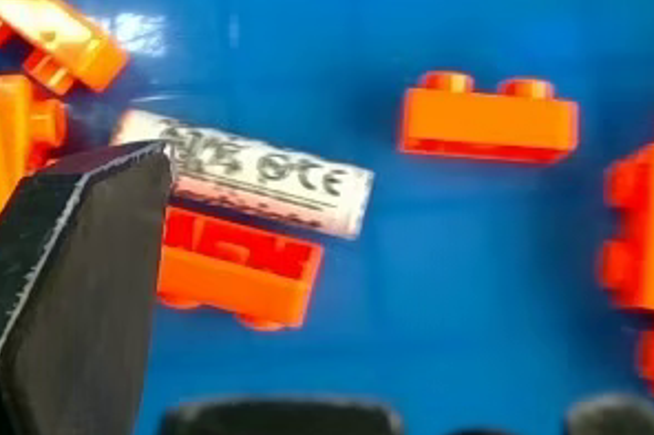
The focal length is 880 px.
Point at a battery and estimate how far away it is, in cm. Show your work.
Position in the image: (241, 175)
Edge pixels: (230, 208), (248, 140)
Apparent span = √((248 − 230)² + (208 − 140)²) = 70 px
Real span ≈ 1.2 cm
Depth = focal length × real span / apparent span = 880 × 1.2 / 70 = 15.1 cm
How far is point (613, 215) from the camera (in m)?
0.166
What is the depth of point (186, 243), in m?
0.152
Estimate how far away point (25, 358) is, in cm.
6.2
